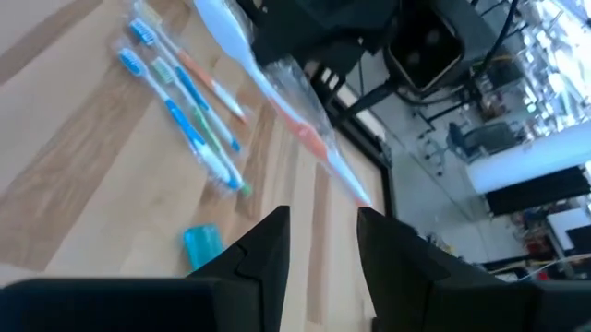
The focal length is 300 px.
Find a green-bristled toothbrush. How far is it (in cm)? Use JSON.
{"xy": [161, 65], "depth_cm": 33.5}
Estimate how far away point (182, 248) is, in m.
0.280
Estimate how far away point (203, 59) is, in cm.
40.0
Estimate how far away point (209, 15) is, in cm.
13.1
